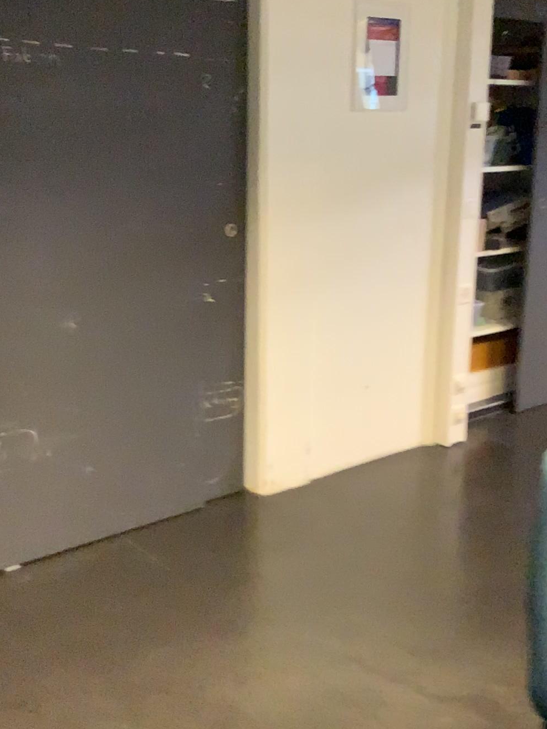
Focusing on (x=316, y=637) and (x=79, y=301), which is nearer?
(x=316, y=637)

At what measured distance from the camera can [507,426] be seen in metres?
4.54

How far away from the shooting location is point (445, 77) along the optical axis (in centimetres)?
373

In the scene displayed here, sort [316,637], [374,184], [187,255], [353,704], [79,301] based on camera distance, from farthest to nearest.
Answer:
1. [374,184]
2. [187,255]
3. [79,301]
4. [316,637]
5. [353,704]

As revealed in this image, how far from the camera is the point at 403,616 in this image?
2.69m

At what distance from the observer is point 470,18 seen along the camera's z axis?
3708mm

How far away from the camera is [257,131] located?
10.5 feet

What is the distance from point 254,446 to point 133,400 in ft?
1.96

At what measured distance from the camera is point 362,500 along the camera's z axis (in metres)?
3.53

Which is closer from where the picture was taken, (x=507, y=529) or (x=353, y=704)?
(x=353, y=704)

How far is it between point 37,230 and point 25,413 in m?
0.59

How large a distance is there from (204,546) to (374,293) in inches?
51.6

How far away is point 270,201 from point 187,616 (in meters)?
1.51

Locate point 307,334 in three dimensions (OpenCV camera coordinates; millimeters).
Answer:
(137, -120, 3546)

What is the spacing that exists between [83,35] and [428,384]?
7.14 feet

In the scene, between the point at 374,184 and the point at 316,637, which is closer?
the point at 316,637

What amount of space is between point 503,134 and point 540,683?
3.87 meters

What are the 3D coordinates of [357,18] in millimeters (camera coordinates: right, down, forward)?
(322, -1317, 3343)

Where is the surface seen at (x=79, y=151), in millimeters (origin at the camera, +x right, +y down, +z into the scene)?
(-615, -676, 2769)

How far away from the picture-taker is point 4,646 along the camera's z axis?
98.4 inches

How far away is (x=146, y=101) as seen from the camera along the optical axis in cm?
289

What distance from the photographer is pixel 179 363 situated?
3.20 meters

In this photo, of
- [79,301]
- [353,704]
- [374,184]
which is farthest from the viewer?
[374,184]
